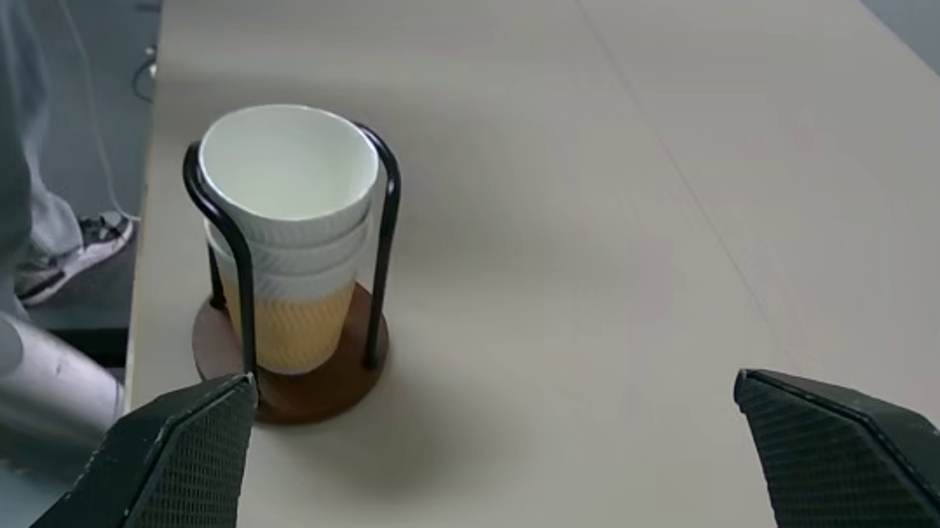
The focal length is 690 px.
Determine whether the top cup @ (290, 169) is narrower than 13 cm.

Yes.

